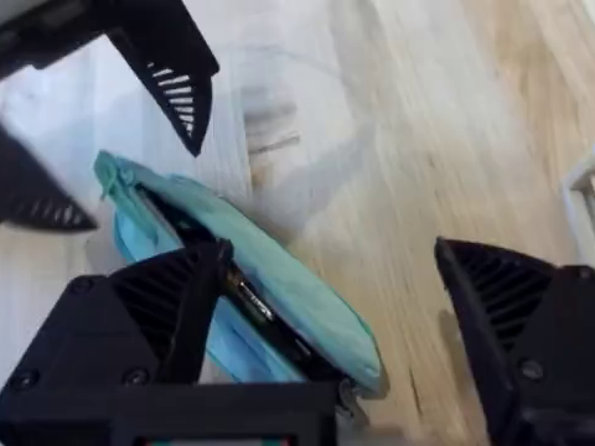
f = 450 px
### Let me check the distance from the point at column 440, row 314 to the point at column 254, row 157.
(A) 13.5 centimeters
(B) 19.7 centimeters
(B) 19.7 centimeters

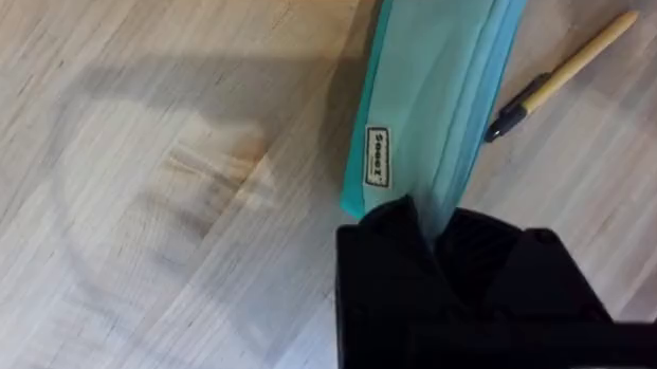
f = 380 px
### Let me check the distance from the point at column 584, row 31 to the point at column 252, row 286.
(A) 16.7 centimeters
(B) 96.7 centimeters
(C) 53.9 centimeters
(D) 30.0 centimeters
(D) 30.0 centimeters

